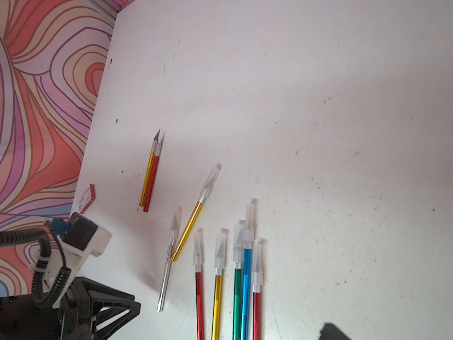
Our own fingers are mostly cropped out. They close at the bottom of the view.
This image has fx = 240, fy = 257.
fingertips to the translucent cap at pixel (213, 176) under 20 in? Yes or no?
yes
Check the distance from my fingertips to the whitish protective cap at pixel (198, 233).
Close to 248 mm.
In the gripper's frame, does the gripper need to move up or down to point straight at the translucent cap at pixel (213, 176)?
To aim directly at the translucent cap at pixel (213, 176), the end effector must shift, in its own frame, down.
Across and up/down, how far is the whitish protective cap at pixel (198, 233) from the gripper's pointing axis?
Go 15 mm to the left and 105 mm down.
